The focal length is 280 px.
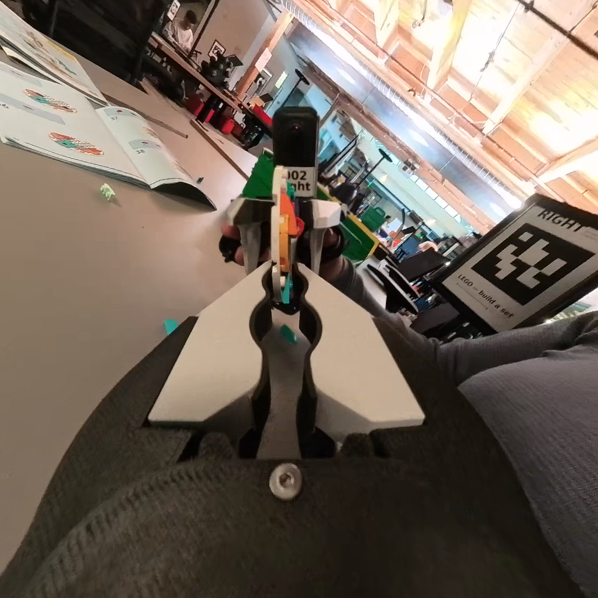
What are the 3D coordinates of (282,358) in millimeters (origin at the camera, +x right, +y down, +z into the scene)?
(-16, 57, 269)

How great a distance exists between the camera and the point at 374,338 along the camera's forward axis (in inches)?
3.49

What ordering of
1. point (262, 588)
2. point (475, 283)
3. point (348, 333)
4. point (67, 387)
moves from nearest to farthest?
point (262, 588)
point (348, 333)
point (67, 387)
point (475, 283)

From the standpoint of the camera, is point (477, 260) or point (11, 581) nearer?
point (11, 581)

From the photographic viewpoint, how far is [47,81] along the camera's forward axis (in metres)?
0.314

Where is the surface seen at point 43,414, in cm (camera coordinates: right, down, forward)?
(-11.0, 4.9, 11.7)

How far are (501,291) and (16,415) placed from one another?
0.778 m

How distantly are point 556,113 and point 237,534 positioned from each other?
5.846 metres

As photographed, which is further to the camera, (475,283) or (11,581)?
(475,283)

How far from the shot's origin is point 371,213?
13.207ft

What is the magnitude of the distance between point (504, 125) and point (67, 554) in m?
6.688

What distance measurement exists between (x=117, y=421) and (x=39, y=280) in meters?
0.147

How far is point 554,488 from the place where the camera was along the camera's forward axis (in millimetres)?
173

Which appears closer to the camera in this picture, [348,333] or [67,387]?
[348,333]

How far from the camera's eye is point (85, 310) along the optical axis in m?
0.162

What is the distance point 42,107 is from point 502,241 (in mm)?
859

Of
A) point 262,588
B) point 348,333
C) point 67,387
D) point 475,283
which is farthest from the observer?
point 475,283

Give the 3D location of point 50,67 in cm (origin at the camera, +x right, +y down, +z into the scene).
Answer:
(-33.3, -31.1, 35.3)

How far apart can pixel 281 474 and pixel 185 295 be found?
20.7 centimetres

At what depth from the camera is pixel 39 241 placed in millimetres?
171

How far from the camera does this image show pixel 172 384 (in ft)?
0.235

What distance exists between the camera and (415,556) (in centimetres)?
4.3

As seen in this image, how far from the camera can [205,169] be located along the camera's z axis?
534 mm
